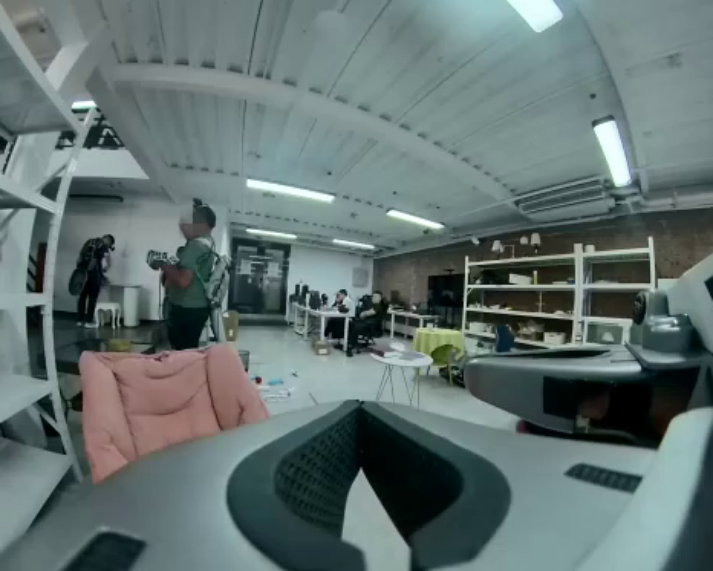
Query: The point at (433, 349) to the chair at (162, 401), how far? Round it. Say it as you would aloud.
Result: Two hundred sixty-two centimetres.
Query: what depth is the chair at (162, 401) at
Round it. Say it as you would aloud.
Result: Sixty-five centimetres.
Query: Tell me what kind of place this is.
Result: It looks like an open office or workshop with a pale floor and a white ceiling.
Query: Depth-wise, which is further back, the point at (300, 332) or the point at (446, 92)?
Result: The point at (300, 332).
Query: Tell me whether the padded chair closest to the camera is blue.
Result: No, that chair is pink.
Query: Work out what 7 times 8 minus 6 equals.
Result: 50
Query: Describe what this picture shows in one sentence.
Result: A wide-angle view of a large room with a pink padded chair in front, people standing on the left, others seated at desks in the back, and white shelves on the right.
